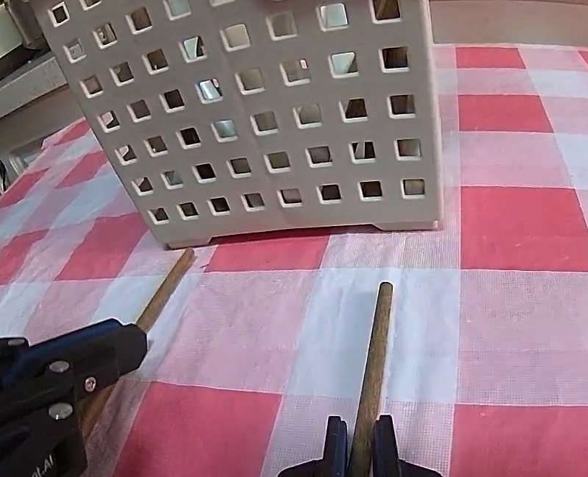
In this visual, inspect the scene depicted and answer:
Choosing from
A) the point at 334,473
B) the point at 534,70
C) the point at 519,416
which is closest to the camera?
the point at 334,473

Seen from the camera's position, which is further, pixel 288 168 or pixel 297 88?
pixel 288 168

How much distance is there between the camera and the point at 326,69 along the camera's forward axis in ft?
0.490

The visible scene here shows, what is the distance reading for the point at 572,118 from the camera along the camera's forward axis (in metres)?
0.237

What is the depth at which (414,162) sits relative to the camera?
166 mm

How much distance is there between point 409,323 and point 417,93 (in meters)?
0.080

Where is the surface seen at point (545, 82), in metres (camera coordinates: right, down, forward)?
(0.176, -0.122, 0.283)

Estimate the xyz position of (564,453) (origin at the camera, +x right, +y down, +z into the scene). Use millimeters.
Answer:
(76, 59, 101)

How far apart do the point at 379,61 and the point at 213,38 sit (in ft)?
0.189

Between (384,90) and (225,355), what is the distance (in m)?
0.111

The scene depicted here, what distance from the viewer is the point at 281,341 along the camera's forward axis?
0.536ft

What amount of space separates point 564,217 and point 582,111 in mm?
120

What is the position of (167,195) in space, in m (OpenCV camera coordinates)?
(-0.058, -0.021, 0.205)

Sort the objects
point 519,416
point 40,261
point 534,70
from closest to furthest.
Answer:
point 519,416, point 40,261, point 534,70

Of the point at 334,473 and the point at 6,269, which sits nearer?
the point at 334,473

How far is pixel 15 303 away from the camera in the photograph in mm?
249

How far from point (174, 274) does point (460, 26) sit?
1.094 feet

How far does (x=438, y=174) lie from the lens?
6.59 inches

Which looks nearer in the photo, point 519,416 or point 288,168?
point 519,416

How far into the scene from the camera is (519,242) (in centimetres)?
16.9

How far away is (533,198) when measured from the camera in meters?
0.188

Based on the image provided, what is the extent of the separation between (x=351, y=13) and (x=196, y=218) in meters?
0.118

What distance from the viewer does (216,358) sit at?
6.52 inches
